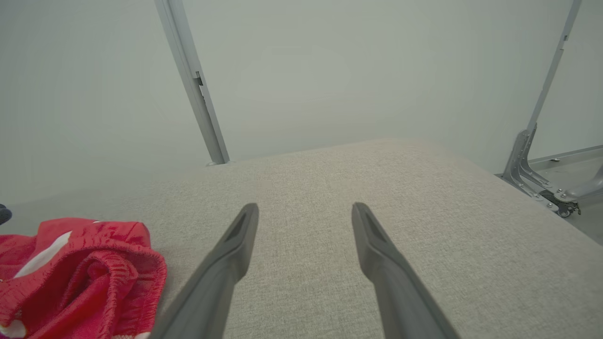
distance from camera to the garment at x=80, y=273?
a: 88 mm
b: 172 mm
c: 650 mm
d: 334 mm
b
Depth of point x=385, y=283 from the viewer?
a: 8 mm
b: 16 mm
c: 34 mm
d: 72 mm
d
how far between point x=75, y=233 and the garment at x=80, y=273
a: 8 mm
b: 32 mm
c: 63 mm
d: 16 mm
b
Point x=504, y=112 is how far from the camera?
a: 1519 mm
b: 753 mm
b
